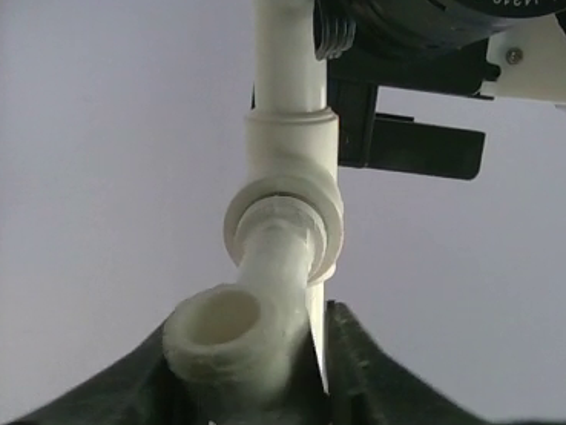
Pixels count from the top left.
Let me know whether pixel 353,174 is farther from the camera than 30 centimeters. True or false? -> true
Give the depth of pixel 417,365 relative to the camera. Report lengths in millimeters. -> ~751 millimeters
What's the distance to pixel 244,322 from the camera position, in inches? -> ~4.4 inches
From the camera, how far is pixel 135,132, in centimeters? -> ~80.5 centimeters
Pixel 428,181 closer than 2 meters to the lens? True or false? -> true
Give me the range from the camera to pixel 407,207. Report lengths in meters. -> ~0.782 meters
